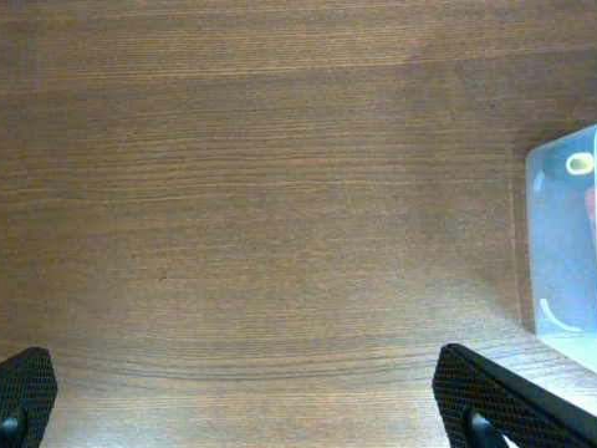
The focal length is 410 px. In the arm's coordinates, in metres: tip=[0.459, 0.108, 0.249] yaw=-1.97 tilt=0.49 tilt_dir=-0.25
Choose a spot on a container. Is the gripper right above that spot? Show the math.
Container: at (578, 243)
Spot straight below the gripper: (268, 271)
Gap right in the image ≈ 0.228 m
Gap up in the image ≈ 0.029 m
Image right, in the arm's axes = (cos(yaw), sin(yaw)) = (cos(-1.97), sin(-1.97)) = (-0.389, -0.921)
Image up, in the arm's axes = (-sin(yaw), cos(yaw)) = (0.921, -0.389)
Move = gap right · image right + gap up · image up = 0.228 · (-0.389, -0.921) + 0.029 · (0.921, -0.389) = (-0.062, -0.221) m
New position = tip + move = (0.459, 0.108) + (-0.062, -0.221) = (0.397, -0.113) m
Distance to move = √((-0.062)² + (-0.221)²) = 0.230 m
Lined up (within 0.02 m)? 0.230 ≥ 0.02, so no
